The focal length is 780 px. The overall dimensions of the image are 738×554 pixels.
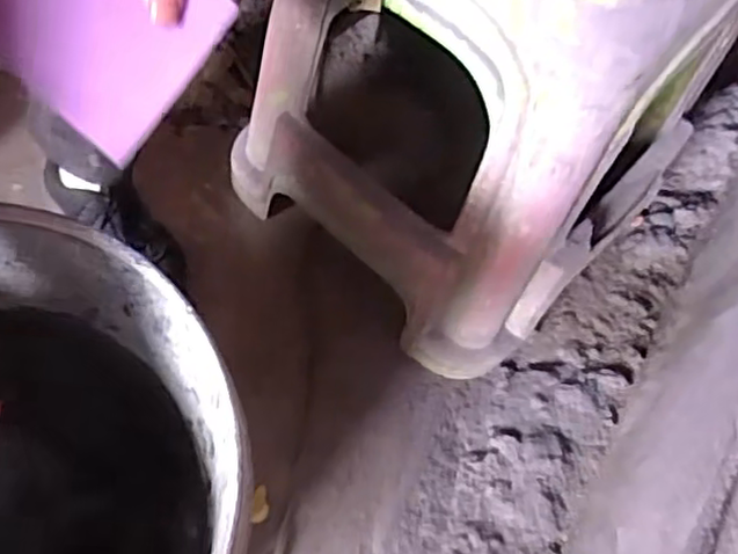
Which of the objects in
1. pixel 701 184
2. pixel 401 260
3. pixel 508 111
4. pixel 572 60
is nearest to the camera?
pixel 572 60

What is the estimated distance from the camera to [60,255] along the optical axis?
18.37 inches

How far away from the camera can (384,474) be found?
792 mm

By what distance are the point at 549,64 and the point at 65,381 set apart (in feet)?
1.335

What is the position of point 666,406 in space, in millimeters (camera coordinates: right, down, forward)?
(251, 110, 742)

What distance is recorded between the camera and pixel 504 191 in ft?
2.124

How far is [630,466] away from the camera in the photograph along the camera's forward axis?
74.0cm

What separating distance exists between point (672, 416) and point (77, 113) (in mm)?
547

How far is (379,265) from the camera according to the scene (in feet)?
2.627

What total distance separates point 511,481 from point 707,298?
26.5cm

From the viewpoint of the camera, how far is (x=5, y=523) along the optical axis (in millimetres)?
496

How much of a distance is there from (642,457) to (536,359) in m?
0.185

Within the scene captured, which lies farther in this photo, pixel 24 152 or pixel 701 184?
pixel 701 184

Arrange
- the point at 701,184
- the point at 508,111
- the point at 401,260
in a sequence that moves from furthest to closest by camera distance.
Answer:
the point at 701,184 → the point at 401,260 → the point at 508,111

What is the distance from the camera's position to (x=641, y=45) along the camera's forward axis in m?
0.532

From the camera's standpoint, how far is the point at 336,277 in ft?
2.993

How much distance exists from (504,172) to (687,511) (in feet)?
0.876

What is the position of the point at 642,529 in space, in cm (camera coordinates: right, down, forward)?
(19.7, 18.5, 63.8)

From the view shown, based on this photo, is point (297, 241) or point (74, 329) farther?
point (297, 241)

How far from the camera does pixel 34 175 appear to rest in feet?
2.880

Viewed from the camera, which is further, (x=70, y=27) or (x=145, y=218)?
(x=145, y=218)

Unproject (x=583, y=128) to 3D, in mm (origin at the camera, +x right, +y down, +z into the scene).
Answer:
(145, -105, 572)

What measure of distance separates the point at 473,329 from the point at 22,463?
45.1 centimetres
